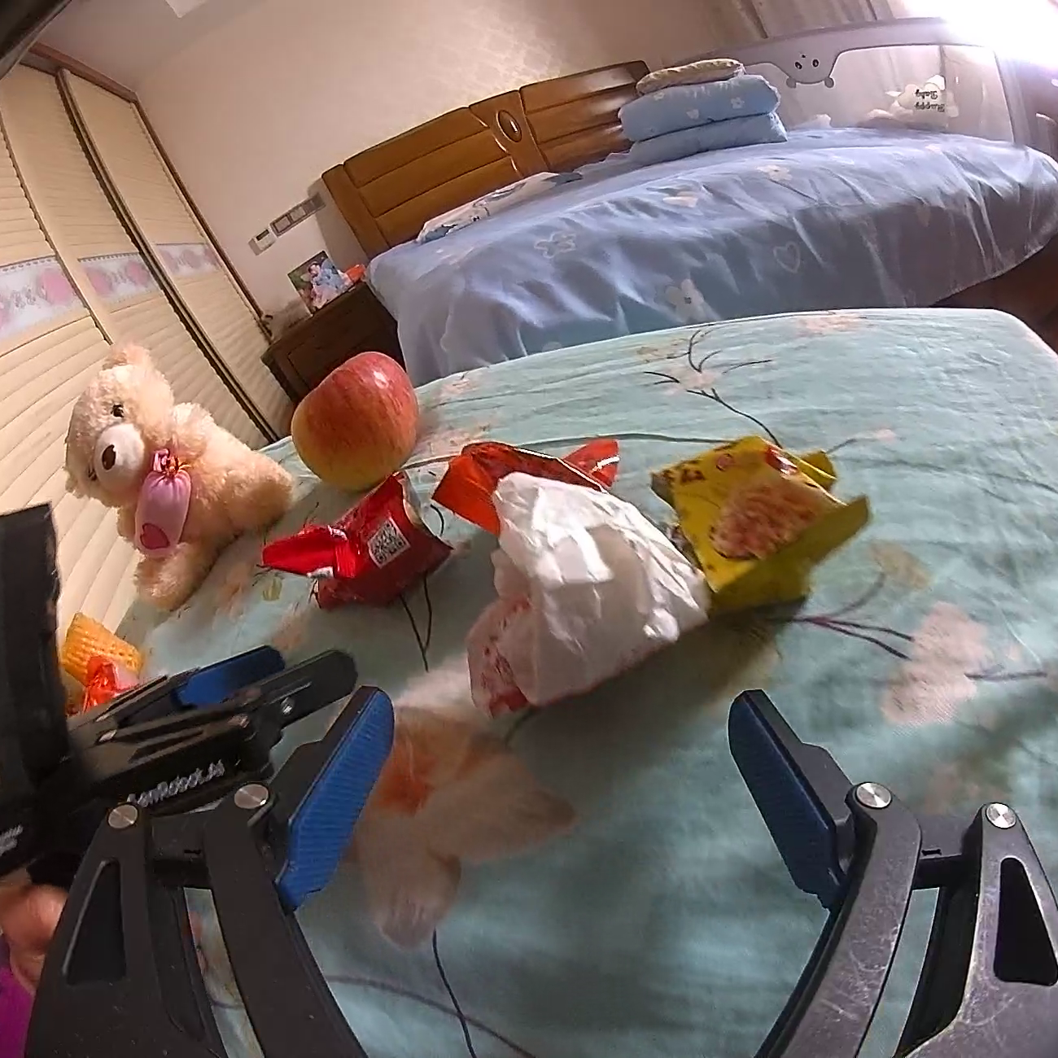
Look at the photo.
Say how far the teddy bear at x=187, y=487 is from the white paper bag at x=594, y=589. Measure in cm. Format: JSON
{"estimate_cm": 36.8}
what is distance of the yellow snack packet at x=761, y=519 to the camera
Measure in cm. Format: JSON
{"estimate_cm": 12.4}
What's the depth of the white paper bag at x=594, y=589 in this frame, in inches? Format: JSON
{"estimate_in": 4.3}
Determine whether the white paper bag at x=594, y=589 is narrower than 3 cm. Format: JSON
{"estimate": false}
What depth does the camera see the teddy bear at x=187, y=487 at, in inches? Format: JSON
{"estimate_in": 12.4}
